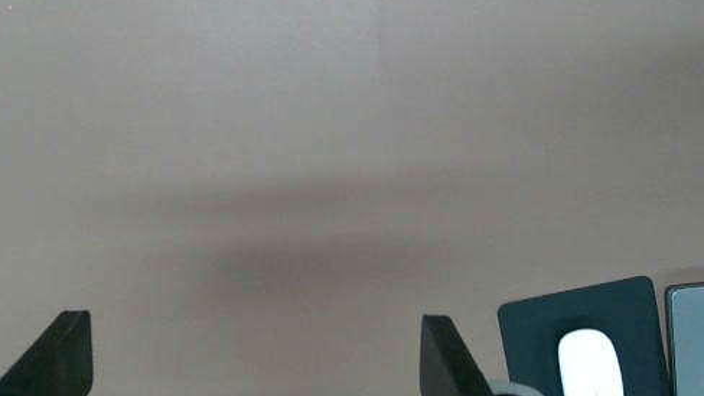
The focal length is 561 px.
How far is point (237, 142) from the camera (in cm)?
57.1
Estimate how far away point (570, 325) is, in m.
0.58
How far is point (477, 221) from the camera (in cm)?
57.2
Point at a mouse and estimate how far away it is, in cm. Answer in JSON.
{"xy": [592, 376], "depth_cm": 56.8}
